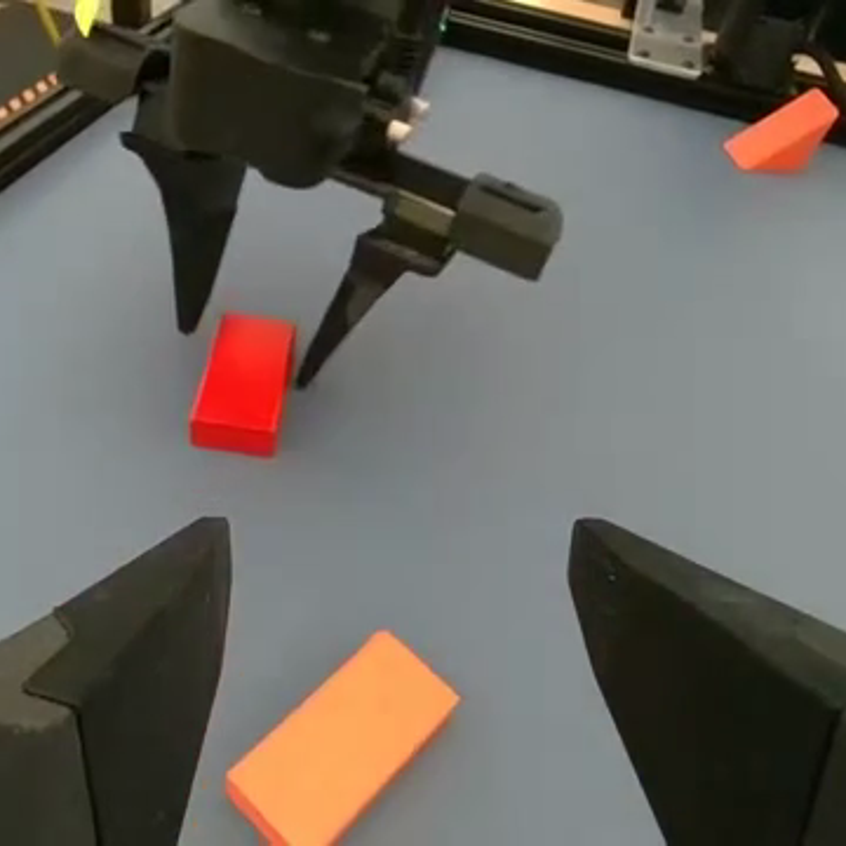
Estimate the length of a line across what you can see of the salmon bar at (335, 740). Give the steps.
Actual span ≈ 2.9 cm
Edges: (300, 705), (383, 788)
Span in the image = √((383 − 300)² + (788 − 705)²) = 117 px
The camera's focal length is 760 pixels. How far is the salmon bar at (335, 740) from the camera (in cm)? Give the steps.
Depth = focal length × actual span ÷ span in the image = 760 × 2.9 ÷ 117 = 18.8 cm
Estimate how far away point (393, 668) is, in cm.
21.3
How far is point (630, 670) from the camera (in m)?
0.09
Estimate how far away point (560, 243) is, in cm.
39.7
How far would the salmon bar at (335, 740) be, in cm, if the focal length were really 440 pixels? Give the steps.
Depth = focal length × actual span ÷ span in the image = 440 × 2.9 ÷ 117 = 10.9 cm
